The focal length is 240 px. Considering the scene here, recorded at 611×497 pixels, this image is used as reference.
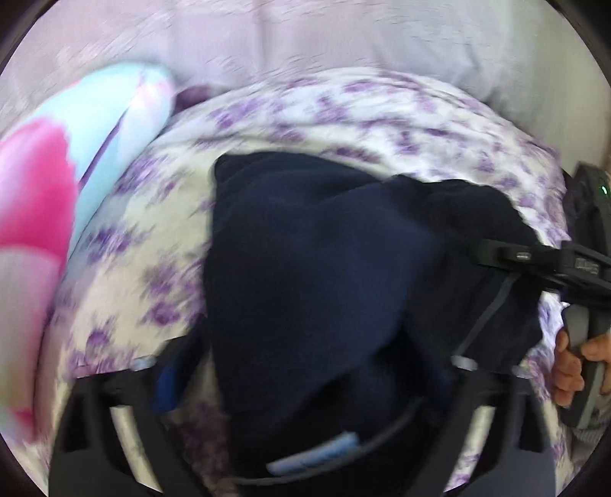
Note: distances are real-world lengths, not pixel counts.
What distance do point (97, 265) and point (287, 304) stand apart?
157 mm

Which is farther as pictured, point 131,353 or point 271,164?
point 271,164

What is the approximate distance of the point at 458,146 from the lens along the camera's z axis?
27.0 cm

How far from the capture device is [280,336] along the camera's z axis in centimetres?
8.3

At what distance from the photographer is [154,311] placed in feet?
0.405

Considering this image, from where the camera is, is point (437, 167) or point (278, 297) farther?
point (437, 167)

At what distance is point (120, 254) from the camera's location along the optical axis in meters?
0.145

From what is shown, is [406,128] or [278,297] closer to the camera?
[278,297]

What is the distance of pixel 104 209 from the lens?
16.5cm

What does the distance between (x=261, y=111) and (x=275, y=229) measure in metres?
0.214

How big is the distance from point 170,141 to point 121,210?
0.379 feet

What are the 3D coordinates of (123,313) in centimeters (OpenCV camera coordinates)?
(-11.2, 3.8, 11.5)

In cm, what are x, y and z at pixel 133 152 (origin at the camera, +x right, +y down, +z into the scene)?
(-16.1, -9.7, 17.1)

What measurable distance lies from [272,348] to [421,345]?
5.9 centimetres

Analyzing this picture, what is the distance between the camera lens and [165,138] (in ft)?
0.760

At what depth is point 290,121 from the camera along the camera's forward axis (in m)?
0.242

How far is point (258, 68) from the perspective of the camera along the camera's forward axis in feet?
0.875
